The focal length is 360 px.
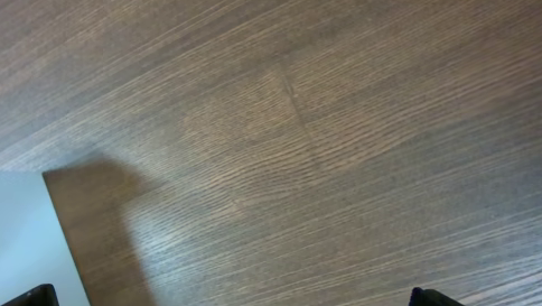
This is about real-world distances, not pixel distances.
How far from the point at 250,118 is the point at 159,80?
90mm

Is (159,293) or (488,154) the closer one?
(488,154)

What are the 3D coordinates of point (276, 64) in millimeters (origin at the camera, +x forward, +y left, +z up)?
(305, -3, 73)

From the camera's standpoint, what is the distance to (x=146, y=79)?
321 mm

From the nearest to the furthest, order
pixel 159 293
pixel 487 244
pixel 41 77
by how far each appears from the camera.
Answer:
pixel 487 244 → pixel 159 293 → pixel 41 77

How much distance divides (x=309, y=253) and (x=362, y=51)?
16.5cm

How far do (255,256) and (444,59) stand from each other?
0.21 meters

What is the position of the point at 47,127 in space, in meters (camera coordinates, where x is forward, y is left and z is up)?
(0.333, 0.214, 0.025)

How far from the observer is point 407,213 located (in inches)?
11.05

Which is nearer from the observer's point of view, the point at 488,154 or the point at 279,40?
the point at 488,154

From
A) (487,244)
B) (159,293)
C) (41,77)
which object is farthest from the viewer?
(41,77)

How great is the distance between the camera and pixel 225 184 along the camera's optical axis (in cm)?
30.3

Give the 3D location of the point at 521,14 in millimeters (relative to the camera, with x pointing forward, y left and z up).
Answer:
(282, -181, 101)

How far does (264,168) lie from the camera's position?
0.982 feet

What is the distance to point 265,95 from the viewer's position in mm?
304

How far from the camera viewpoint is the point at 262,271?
292 mm

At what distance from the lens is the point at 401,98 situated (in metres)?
0.29

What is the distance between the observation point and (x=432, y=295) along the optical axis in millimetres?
89

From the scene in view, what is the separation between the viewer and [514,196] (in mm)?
272

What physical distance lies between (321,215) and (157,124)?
161 mm

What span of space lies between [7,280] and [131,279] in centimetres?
9.6

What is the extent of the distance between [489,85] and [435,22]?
62mm

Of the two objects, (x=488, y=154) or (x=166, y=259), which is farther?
(x=166, y=259)
